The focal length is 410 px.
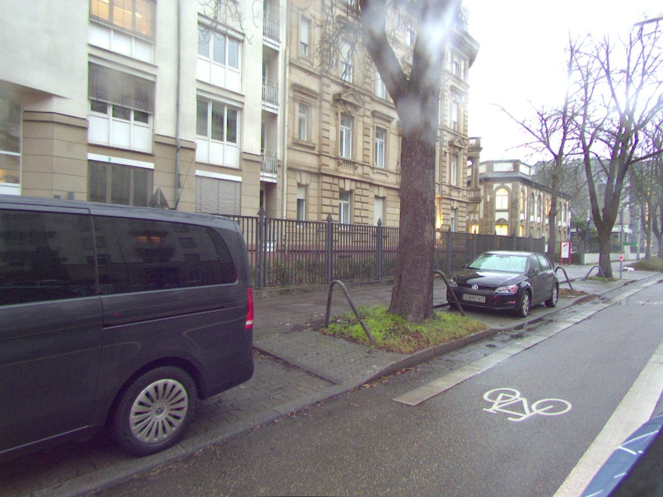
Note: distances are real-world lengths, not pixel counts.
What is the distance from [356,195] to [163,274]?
19410mm

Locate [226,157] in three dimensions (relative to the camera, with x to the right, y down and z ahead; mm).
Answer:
(-4240, -3551, 16306)

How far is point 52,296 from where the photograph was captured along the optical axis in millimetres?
2525

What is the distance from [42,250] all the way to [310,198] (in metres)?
17.5

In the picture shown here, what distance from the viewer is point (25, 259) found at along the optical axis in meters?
2.38

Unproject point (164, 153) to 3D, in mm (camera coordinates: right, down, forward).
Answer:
(-5900, -3239, 14131)

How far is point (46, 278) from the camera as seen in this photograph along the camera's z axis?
2485mm

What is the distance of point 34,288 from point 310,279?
976cm

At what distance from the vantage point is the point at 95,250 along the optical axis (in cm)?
272

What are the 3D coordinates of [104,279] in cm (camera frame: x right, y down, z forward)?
(-158, 21, 277)

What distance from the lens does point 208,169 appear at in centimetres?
1550

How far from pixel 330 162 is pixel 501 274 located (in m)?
12.5

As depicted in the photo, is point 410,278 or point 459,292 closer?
point 410,278

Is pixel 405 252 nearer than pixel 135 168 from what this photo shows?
Yes

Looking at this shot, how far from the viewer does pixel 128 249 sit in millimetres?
2901

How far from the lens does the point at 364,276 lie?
13869mm

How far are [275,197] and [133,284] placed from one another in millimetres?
15486

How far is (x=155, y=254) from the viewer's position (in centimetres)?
298

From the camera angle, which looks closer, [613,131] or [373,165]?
[613,131]

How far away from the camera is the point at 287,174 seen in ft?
61.0

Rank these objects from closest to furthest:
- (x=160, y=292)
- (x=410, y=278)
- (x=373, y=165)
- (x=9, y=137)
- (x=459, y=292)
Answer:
(x=160, y=292) < (x=410, y=278) < (x=459, y=292) < (x=9, y=137) < (x=373, y=165)

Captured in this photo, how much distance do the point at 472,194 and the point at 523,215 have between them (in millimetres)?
12600

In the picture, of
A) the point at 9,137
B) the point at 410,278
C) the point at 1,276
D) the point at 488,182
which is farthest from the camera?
the point at 488,182
